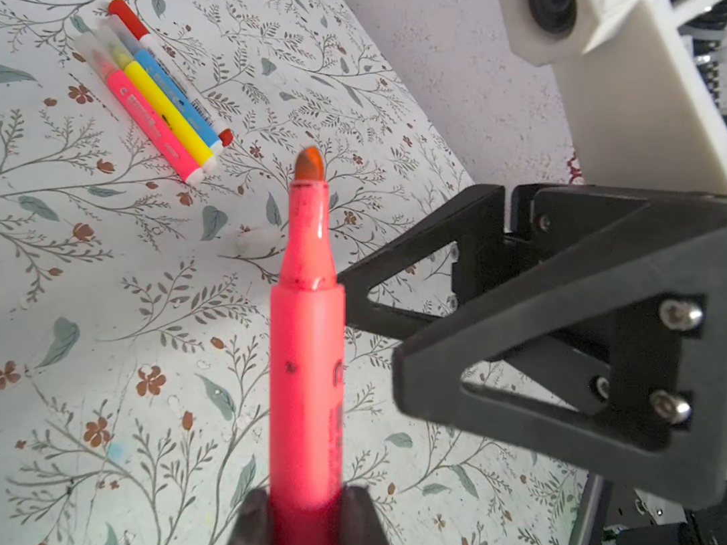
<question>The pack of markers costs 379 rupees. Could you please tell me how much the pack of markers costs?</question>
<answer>The pack of markers costs 379 rupees.</answer>
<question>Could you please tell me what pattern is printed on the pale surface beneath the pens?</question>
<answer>Flowers, leaves and thin branches</answer>
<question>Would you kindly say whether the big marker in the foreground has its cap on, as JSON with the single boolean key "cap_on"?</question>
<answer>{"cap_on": false}</answer>
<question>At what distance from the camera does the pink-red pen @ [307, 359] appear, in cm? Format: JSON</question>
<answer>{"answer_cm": 8.5}</answer>
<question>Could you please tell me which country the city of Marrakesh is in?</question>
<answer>Morocco</answer>
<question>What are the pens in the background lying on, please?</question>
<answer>They are lying on a flat, whitish surface with a botanical print.</answer>
